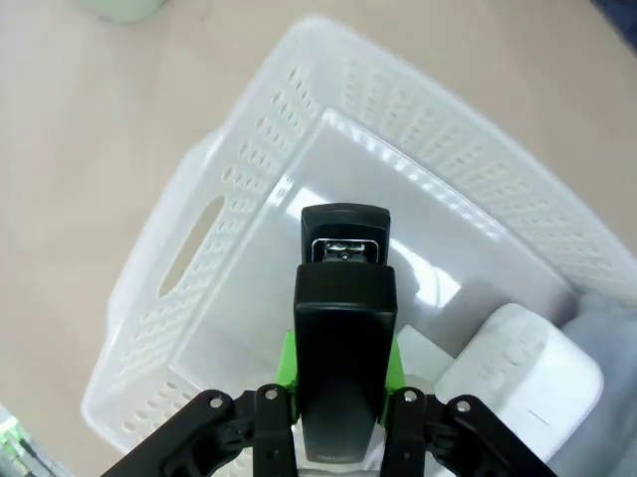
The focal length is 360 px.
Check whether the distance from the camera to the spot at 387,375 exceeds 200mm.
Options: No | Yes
No

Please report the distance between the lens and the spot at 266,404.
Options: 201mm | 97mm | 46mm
97mm

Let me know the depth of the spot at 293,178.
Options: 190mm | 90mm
190mm

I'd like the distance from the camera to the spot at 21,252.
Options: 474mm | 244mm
244mm

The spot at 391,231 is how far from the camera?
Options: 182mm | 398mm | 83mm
182mm

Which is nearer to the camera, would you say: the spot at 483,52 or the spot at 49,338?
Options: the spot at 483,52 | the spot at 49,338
the spot at 483,52

